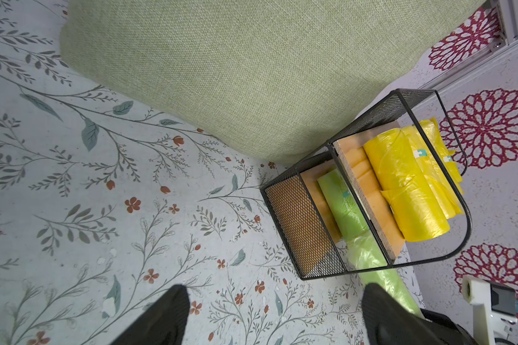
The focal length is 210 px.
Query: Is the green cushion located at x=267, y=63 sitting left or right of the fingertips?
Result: left
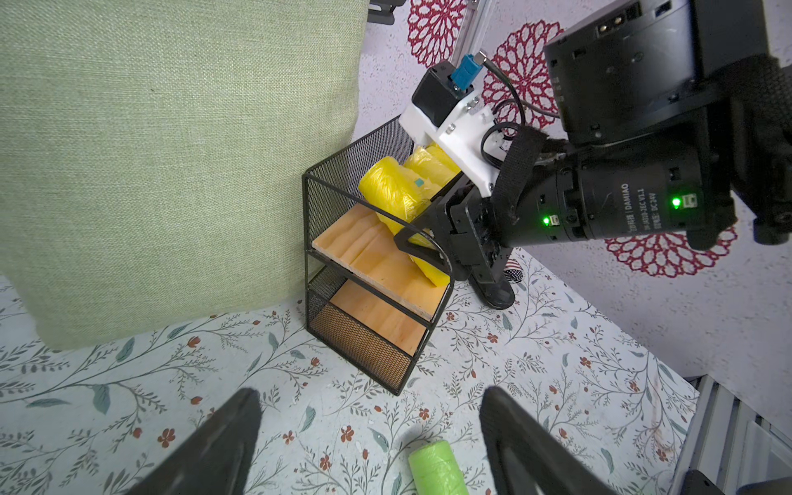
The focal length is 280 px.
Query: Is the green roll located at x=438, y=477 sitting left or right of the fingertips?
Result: right
